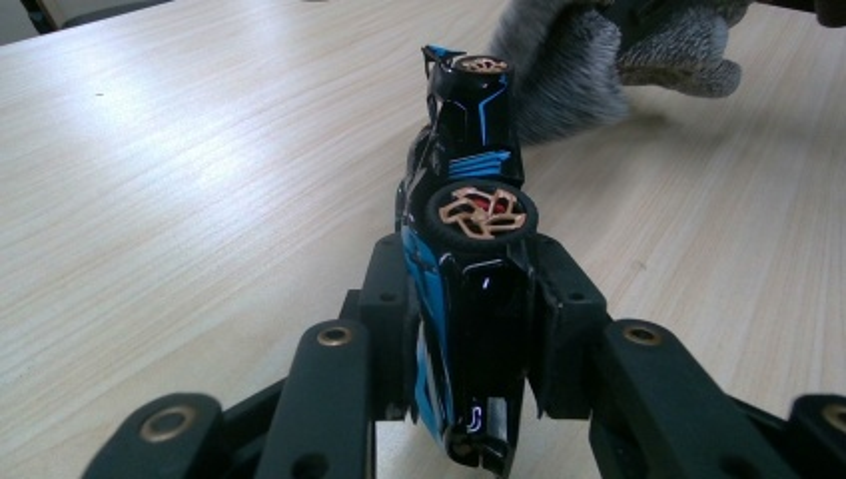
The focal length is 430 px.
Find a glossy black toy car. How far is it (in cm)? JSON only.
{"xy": [465, 210], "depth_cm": 8.7}
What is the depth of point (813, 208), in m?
0.207
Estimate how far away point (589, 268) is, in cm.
18.0
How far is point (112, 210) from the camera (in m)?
0.200
